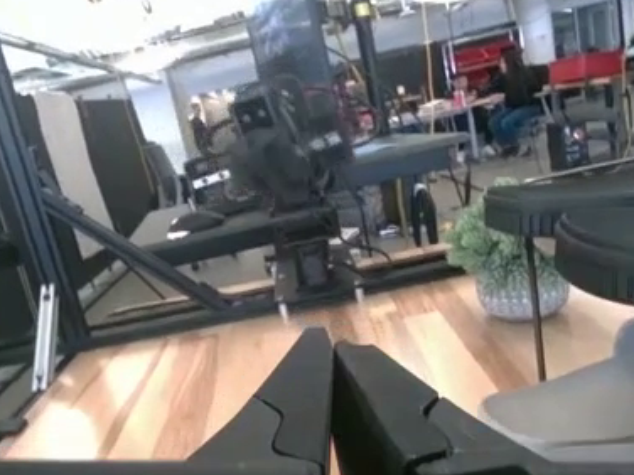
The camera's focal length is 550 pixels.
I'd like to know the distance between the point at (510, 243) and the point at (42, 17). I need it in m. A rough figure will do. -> 4.9 meters
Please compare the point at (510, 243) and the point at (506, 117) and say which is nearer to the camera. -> the point at (510, 243)
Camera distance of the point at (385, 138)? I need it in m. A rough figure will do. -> 1.4 meters
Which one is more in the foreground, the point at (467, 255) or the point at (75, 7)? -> the point at (467, 255)
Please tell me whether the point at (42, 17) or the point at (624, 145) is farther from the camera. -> the point at (624, 145)
